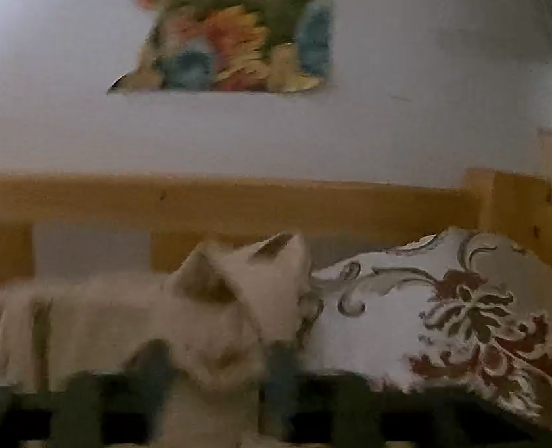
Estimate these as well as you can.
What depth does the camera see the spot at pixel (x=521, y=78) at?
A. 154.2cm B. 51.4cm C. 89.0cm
B
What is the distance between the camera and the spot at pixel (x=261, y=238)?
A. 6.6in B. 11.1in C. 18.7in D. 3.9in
C
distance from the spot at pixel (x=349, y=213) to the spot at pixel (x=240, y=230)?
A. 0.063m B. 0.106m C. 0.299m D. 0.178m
B
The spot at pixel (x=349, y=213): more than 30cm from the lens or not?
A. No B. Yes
B
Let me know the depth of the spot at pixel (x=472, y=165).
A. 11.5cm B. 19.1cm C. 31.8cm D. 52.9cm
D
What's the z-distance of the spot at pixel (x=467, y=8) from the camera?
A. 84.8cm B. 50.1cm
B
